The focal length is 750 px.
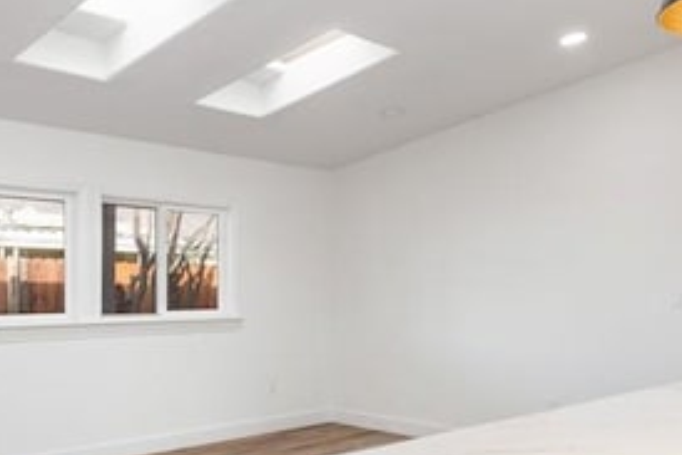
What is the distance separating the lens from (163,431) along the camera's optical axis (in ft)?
17.9

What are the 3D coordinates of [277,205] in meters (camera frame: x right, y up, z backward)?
(-0.58, 0.18, -6.50)

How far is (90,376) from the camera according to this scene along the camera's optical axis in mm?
5041

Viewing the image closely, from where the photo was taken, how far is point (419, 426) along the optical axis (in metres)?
6.24

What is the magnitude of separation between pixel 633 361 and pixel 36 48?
4351 mm

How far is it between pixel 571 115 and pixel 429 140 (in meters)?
1.16

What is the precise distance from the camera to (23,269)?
4888mm

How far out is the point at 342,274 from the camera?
6959 millimetres

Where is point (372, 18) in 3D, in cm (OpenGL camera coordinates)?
(15, 113, -418)

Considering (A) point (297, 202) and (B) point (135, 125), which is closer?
(B) point (135, 125)

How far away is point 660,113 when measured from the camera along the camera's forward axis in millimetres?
5323

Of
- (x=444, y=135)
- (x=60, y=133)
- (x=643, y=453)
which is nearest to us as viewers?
(x=643, y=453)

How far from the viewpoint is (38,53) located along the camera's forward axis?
4173 mm

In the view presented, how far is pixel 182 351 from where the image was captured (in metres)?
5.67

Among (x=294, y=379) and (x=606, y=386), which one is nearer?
(x=606, y=386)

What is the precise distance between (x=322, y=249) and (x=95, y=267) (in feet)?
7.77

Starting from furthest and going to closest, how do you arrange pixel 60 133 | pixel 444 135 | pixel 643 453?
pixel 444 135 > pixel 60 133 > pixel 643 453

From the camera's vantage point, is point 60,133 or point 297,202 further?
point 297,202

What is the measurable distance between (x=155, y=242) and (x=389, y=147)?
2.18m

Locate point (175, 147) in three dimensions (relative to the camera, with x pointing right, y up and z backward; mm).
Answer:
(-1289, 603, -5685)

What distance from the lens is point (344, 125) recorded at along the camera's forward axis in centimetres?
583

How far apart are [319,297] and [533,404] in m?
2.13

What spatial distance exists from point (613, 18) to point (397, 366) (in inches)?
127
